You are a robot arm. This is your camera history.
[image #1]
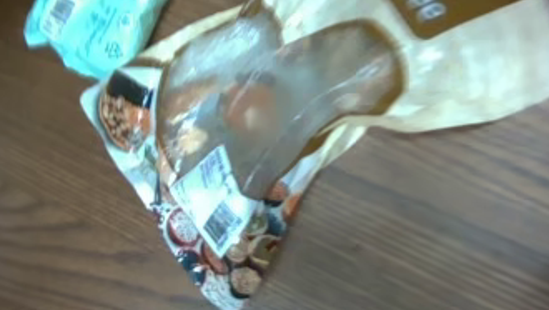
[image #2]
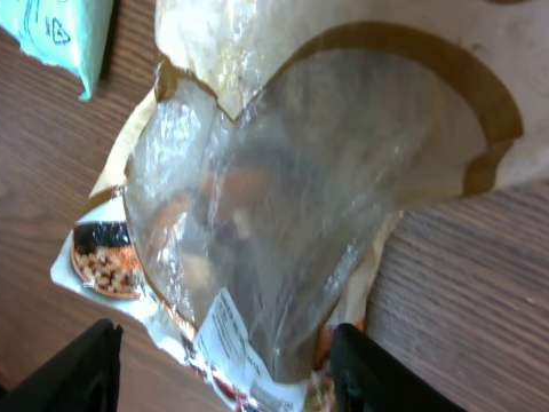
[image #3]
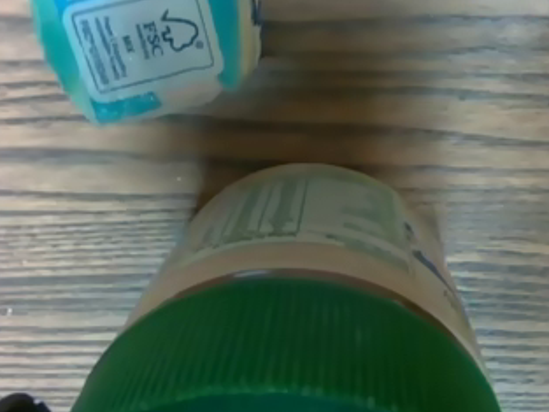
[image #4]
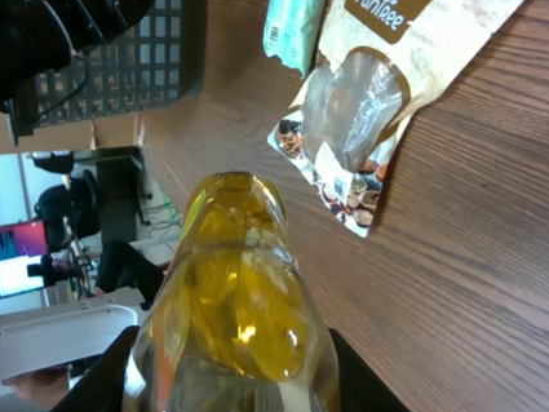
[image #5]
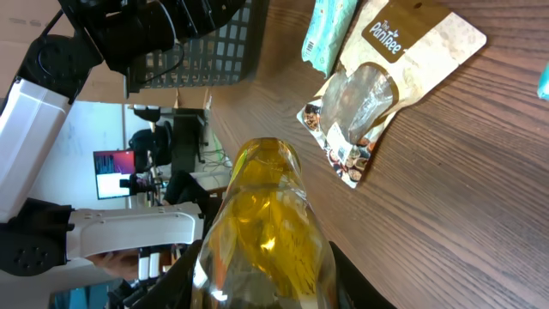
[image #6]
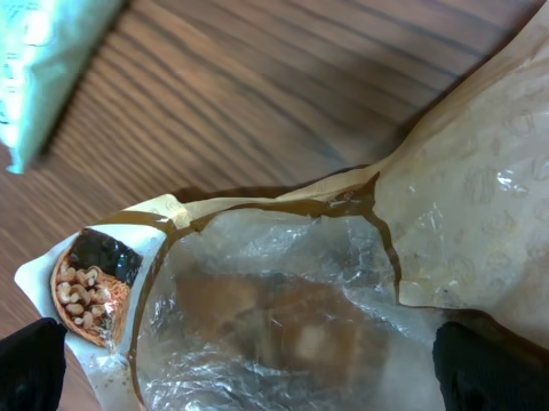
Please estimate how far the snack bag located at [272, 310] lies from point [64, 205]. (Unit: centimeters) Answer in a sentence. distance from the snack bag located at [272, 310] to point [64, 205] is roughly 10.4 cm
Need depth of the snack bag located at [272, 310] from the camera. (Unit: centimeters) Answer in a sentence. In camera coordinates, the snack bag located at [272, 310] has a depth of 11.7 cm.
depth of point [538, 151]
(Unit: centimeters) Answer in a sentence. From the viewpoint of this photo, point [538, 151] is 9.2 cm away.
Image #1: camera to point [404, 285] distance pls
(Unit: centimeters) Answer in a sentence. Point [404, 285] is at a depth of 28.2 cm.
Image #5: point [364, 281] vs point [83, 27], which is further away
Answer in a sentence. As for point [364, 281] and point [83, 27], the farther away is point [83, 27].
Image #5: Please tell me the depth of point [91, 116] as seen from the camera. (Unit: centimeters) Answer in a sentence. From where the picture was taken, point [91, 116] is about 433.2 cm away.
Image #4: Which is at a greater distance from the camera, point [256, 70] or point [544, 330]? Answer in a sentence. Depth comparison of point [256, 70] and point [544, 330]: the farther is point [256, 70].
